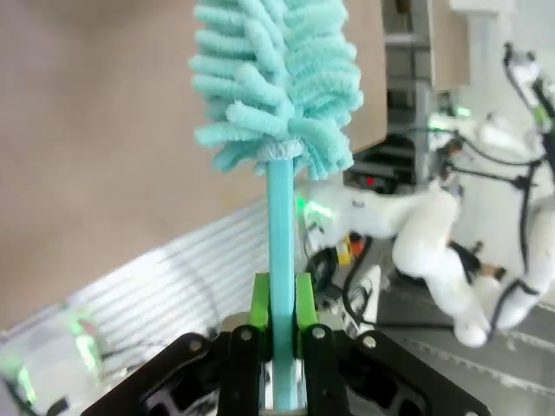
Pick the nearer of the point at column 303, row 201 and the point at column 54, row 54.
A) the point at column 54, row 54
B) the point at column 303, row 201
A)
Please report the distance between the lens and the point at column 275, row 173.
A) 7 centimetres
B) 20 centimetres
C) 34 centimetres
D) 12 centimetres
D)
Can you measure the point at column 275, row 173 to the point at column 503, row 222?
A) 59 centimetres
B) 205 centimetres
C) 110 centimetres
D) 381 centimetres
D)
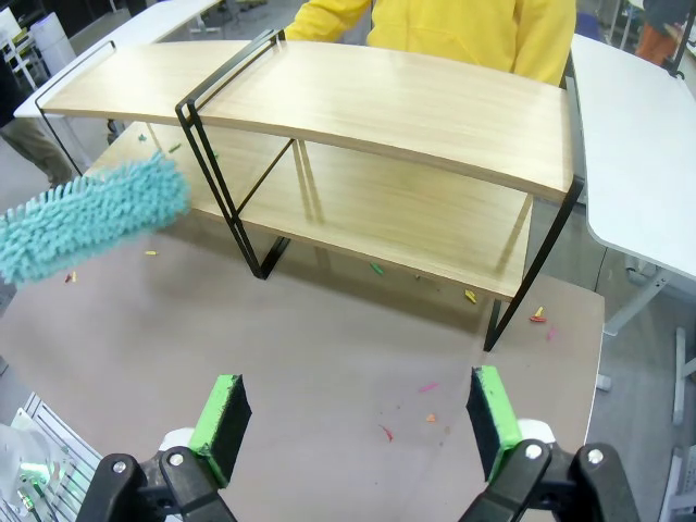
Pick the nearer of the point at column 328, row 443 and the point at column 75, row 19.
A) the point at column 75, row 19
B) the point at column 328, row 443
B)
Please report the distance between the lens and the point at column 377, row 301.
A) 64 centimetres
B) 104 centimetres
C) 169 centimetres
A)
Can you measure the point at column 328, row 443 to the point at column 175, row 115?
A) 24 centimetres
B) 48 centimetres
B)
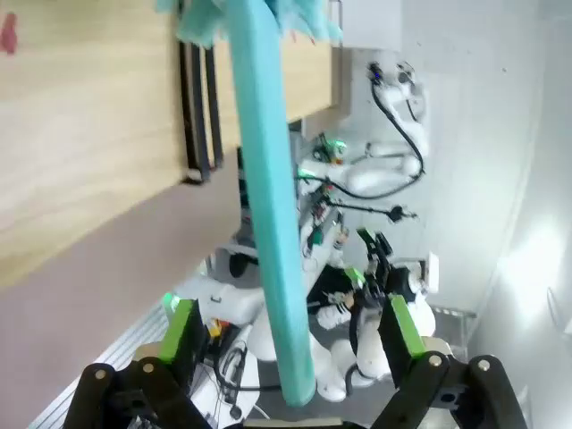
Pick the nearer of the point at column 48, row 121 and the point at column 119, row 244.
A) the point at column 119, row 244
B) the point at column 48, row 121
B)
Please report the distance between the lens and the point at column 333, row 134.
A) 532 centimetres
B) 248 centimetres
B)
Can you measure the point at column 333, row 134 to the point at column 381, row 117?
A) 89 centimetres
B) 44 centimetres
A)
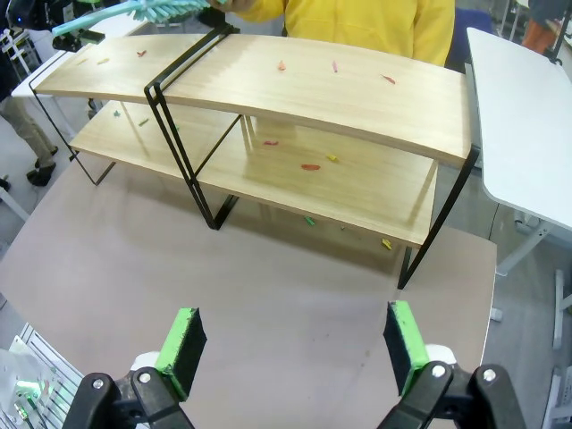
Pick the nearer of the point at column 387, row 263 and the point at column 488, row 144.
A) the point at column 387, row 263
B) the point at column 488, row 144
A)
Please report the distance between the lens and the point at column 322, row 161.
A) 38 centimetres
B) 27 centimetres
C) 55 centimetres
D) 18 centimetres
C)
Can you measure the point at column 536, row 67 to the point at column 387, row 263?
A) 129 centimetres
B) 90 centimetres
A)
